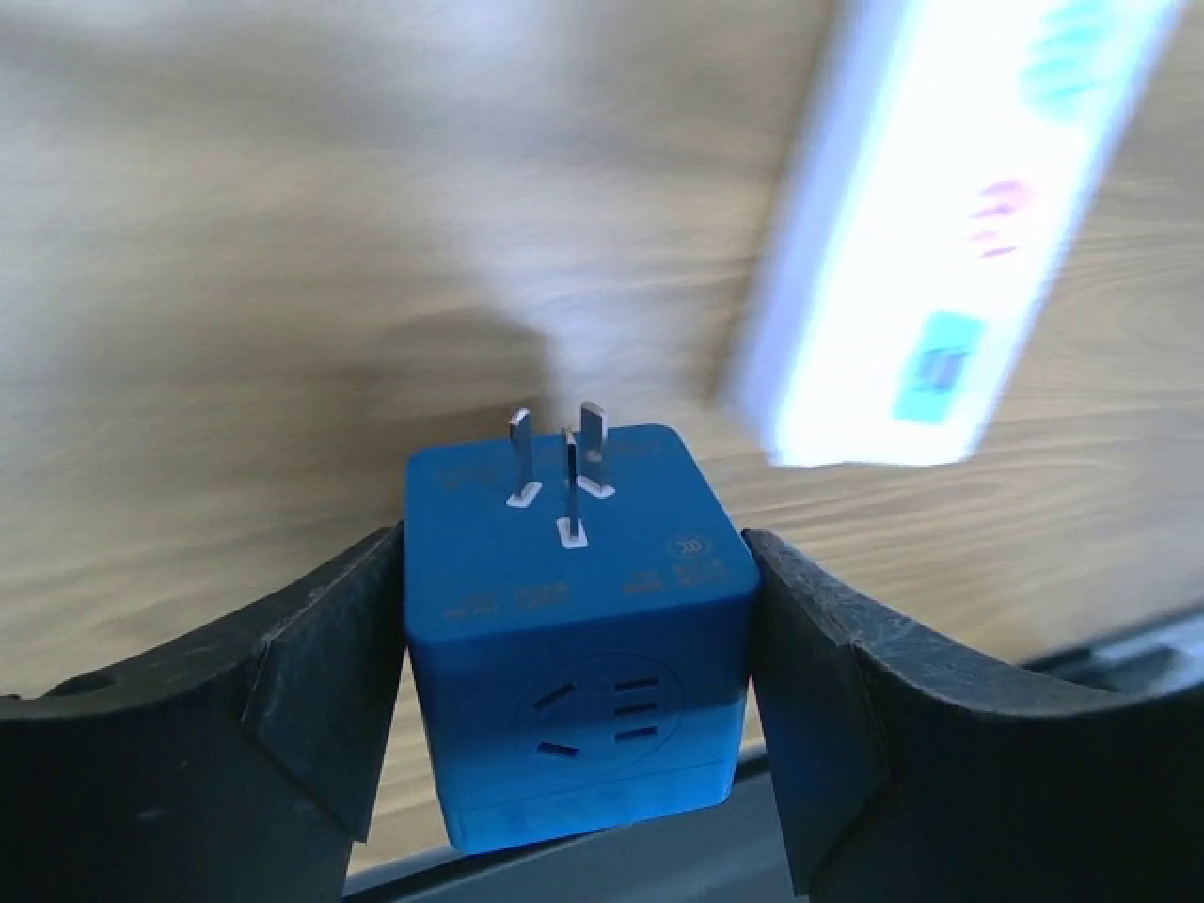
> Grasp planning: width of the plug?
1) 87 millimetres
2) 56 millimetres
2)
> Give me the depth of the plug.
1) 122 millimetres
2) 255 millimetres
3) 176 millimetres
1)
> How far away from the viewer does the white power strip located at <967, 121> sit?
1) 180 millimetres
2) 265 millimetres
1)
